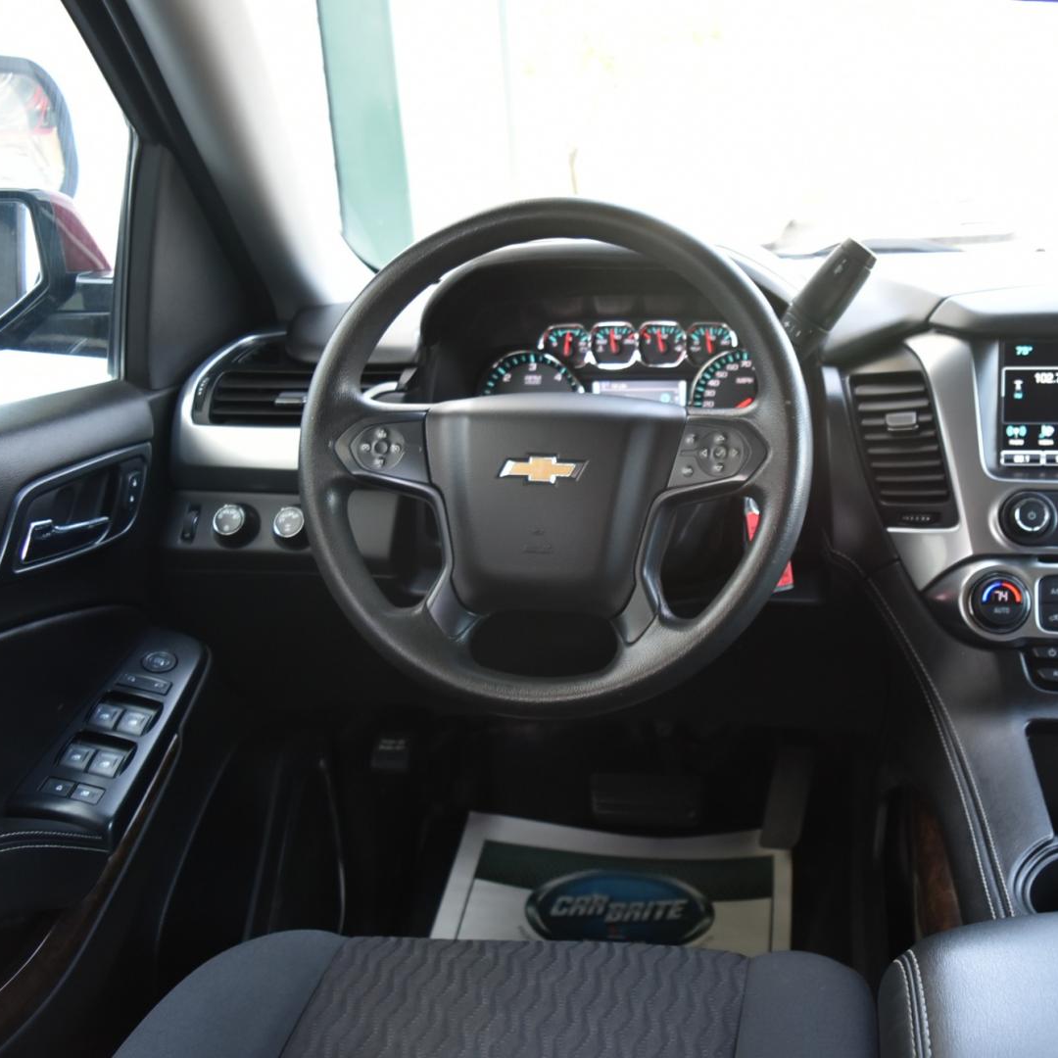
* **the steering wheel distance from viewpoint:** 1.15m
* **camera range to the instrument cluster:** 1.38m
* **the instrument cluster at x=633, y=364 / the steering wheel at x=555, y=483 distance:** 0.25m
